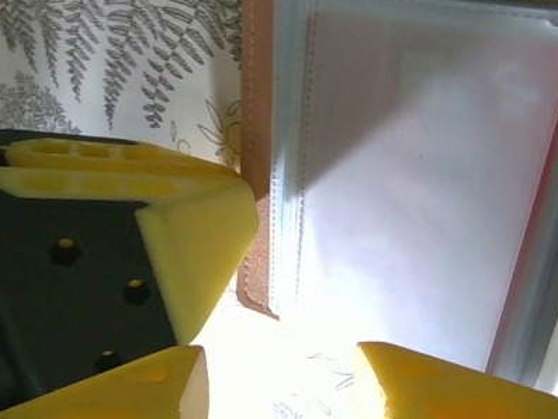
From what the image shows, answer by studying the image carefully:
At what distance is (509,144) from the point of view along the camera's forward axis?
11.6 cm

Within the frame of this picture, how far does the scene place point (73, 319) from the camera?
114 mm

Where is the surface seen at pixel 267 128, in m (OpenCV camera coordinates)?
(-0.003, -0.023, 0.154)

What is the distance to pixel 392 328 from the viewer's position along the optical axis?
154 millimetres

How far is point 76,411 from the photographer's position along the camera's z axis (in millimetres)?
73

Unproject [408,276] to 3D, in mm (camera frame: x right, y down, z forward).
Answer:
(33, 17, 143)

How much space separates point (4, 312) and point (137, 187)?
3.7 cm

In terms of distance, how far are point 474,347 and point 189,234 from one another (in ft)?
0.252

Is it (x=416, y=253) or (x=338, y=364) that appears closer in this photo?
(x=416, y=253)

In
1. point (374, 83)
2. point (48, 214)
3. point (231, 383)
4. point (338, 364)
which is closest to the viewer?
point (48, 214)

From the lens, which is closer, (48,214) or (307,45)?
(48,214)

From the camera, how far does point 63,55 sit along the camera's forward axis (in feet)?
0.635

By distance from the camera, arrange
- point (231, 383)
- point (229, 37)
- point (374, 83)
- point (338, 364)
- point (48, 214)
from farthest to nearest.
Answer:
point (231, 383), point (338, 364), point (229, 37), point (374, 83), point (48, 214)

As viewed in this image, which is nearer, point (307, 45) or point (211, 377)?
point (307, 45)

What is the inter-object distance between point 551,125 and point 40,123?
0.619 feet

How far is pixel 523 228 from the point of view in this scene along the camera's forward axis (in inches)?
4.77

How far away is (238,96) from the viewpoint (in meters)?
0.155

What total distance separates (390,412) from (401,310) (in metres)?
0.080

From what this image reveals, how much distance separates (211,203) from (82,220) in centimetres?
3.1

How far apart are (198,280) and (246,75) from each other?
2.35 inches

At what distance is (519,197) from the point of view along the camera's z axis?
0.119 metres

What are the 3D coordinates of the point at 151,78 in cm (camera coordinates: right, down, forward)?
(-4.1, -4.2, 17.3)

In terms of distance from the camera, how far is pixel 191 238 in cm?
12.1
